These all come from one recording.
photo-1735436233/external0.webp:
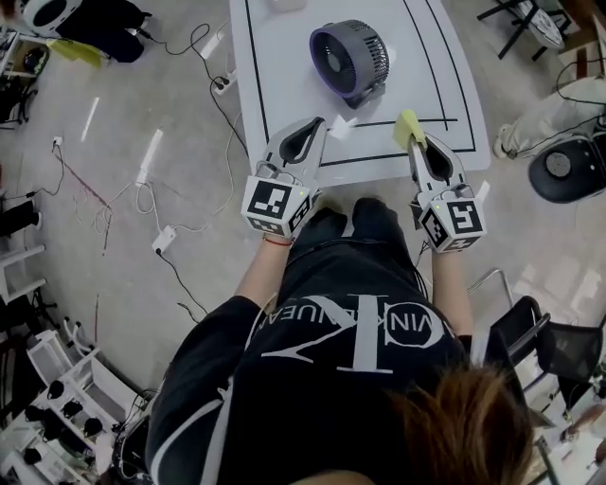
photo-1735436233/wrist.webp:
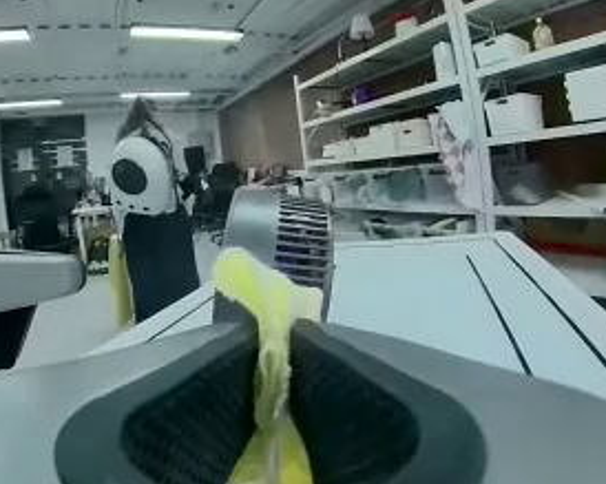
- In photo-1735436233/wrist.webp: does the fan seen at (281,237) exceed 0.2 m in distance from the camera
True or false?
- True
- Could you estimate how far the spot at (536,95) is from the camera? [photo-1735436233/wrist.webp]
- 1.65 m
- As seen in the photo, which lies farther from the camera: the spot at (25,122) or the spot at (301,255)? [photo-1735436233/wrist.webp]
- The spot at (25,122)
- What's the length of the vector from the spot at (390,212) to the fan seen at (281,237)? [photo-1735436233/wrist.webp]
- 2.71 m
